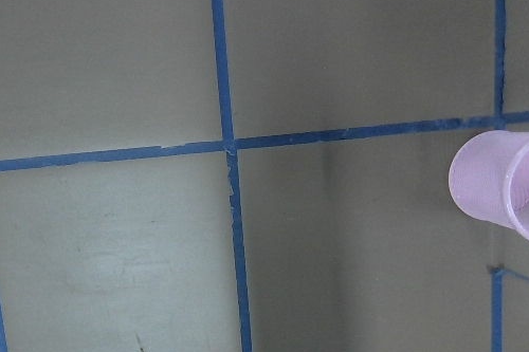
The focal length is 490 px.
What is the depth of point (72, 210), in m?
0.47
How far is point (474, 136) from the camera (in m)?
0.44
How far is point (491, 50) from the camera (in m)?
0.43
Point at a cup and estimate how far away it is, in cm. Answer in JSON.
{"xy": [498, 185], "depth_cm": 35.8}
